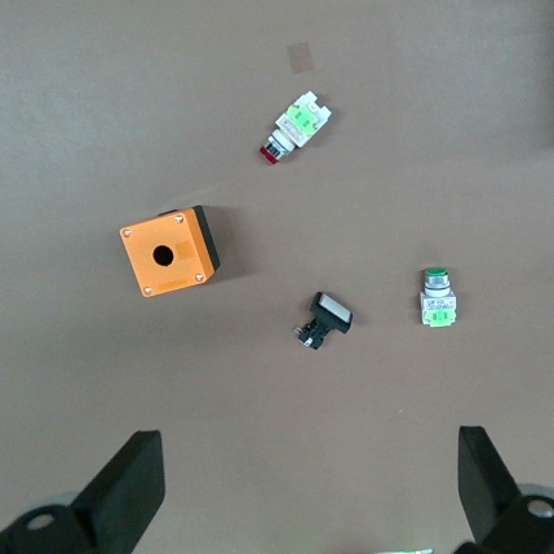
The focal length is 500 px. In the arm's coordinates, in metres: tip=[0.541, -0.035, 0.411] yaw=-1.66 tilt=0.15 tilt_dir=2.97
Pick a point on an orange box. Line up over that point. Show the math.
Orange box: pixel (164, 252)
Spot straight below the gripper: (341, 218)
Error right in the picture: about -0.185 m
Error up in the picture: about -0.024 m
Picture right, in the arm's axes = (cos(yaw), sin(yaw)) = (cos(-1.66), sin(-1.66)) = (-0.089, -0.996)
Picture up, in the arm's axes = (-sin(yaw), cos(yaw)) = (0.996, -0.089)
Move = error right * picture right + error up * picture up = -0.185 * (-0.089, -0.996) + (-0.024) * (0.996, -0.089) = (-0.007, 0.186) m
Target = tip + move = (0.541, -0.035) + (-0.007, 0.186) = (0.534, 0.151) m
Length of the move = sqrt((-0.007)^2 + 0.186^2) = 0.186 m
Lined up before the move (within 0.02 m)? 0.186 >= 0.02, so no
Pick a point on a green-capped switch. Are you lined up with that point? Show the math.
Green-capped switch: pixel (437, 298)
Spot straight below the gripper: (341, 218)
Error right in the picture: about 0.108 m
Error up in the picture: about -0.091 m
Picture right, in the arm's axes = (cos(yaw), sin(yaw)) = (cos(-1.66), sin(-1.66)) = (-0.089, -0.996)
Picture up, in the arm's axes = (-sin(yaw), cos(yaw)) = (0.996, -0.089)
Move = error right * picture right + error up * picture up = 0.108 * (-0.089, -0.996) + (-0.091) * (0.996, -0.089) = (-0.100, -0.099) m
Target = tip + move = (0.541, -0.035) + (-0.100, -0.099) = (0.441, -0.134) m
Length of the move = sqrt((-0.100)^2 + (-0.099)^2) = 0.141 m
Lined up (within 0.02 m)? 0.141 >= 0.02, so no
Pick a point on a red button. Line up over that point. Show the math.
Red button: pixel (296, 129)
Spot straight below the gripper: (341, 218)
Error right in the picture: about -0.045 m
Error up in the picture: about 0.099 m
Picture right, in the arm's axes = (cos(yaw), sin(yaw)) = (cos(-1.66), sin(-1.66)) = (-0.089, -0.996)
Picture up, in the arm's axes = (-sin(yaw), cos(yaw)) = (0.996, -0.089)
Move = error right * picture right + error up * picture up = -0.045 * (-0.089, -0.996) + 0.099 * (0.996, -0.089) = (0.103, 0.036) m
Target = tip + move = (0.541, -0.035) + (0.103, 0.036) = (0.644, 0.001) m
Length of the move = sqrt(0.103^2 + 0.036^2) = 0.109 m
Lined up before the move (within 0.02 m)? 0.109 >= 0.02, so no
